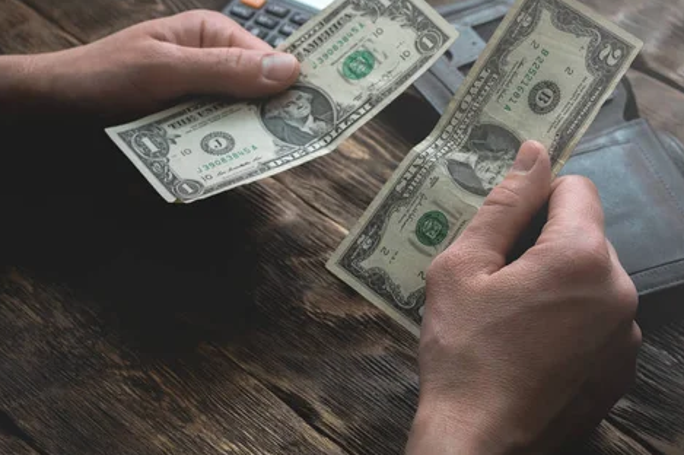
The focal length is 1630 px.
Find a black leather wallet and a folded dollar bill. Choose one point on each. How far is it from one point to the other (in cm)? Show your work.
Black leather wallet: at (616, 165), depth: about 73.1 cm
Folded dollar bill: at (484, 140), depth: about 72.9 cm
Gap in the image plane: about 6.0 cm
Depth gap = 73.1 - 72.9 = 0.2 cm
Straight-line distance = sqrt(gap in the image plane^2 + depth gap^2) = sqrt(6.0^2 + 0.2^2) = 6.0 cm
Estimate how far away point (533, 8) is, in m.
0.740
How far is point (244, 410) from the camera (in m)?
0.680
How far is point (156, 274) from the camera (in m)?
0.730
